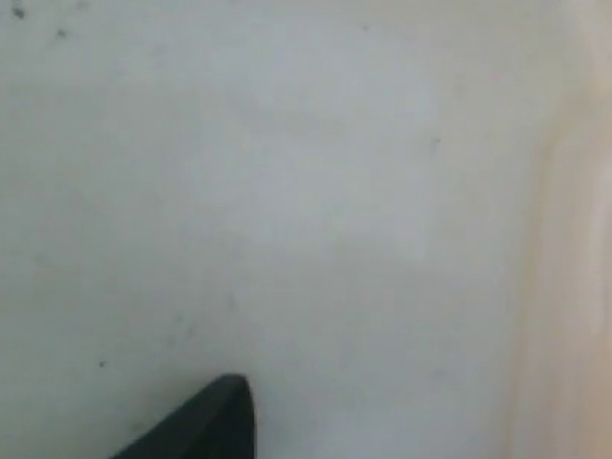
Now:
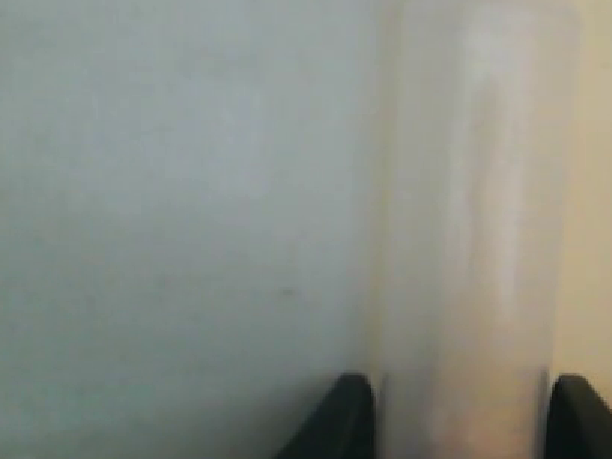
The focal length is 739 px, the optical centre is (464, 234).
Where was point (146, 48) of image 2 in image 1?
[446, 253]
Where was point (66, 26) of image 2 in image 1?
[404, 243]
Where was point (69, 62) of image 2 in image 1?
[404, 265]
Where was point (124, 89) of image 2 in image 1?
[432, 280]
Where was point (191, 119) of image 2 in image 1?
[469, 296]
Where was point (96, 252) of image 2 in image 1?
[409, 386]
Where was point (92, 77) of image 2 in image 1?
[416, 274]
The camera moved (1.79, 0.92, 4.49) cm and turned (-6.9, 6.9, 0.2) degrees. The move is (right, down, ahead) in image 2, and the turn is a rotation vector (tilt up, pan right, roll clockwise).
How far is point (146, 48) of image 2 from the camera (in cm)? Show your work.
Same point in image 1: (446, 253)
Lens distortion: small
Corrected for the turn = (446, 253) rotated by (6.9, -6.9, -0.2) degrees = (356, 164)
Disparity in x = 356 − 146 = 210 px
Pixels from centre = 356 − 464 = -108 px
Depth = (focal length × move right − pixels from centre × move ahead) / disparity = (739 × 1.79 − (-108) × 4.49) / 210 = (1322.81 − (-484.92)) / 210 = 1807.73 / 210 = 8.6 cm
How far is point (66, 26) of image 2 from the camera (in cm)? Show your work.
Same point in image 1: (404, 243)
Lens distortion: small
Corrected for the turn = (404, 243) rotated by (6.9, -6.9, -0.2) degrees = (312, 153)
Disparity in x = 312 − 66 = 246 px
Pixels from centre = 312 − 464 = -152 px
Depth = (focal length × move right − pixels from centre × move ahead) / disparity = (739 × 1.79 − (-152) × 4.49) / 246 = (1322.81 − (-682.48)) / 246 = 2005.29 / 246 = 8.2 cm
